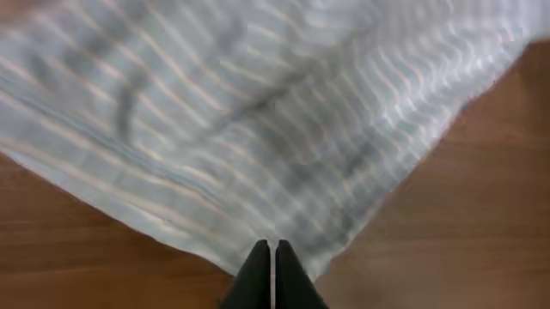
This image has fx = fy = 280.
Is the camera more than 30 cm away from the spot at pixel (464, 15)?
no
